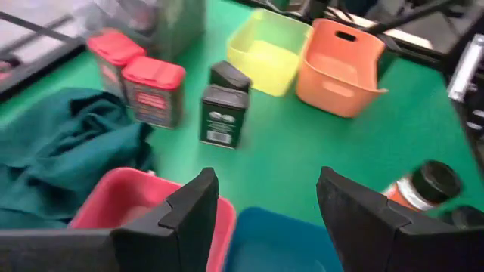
The fingertips will meet the dark lid seen at x=435, y=180 after a gripper-frame move of 18 cm right, 7 cm down and 12 cm forward.
The displacement from the fingertips to the blue tray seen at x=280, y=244 in the end-effector frame is 3 cm right, 15 cm down and 12 cm forward.
Distance from the claw tips to the teal cloth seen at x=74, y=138 is estimated at 27 cm.
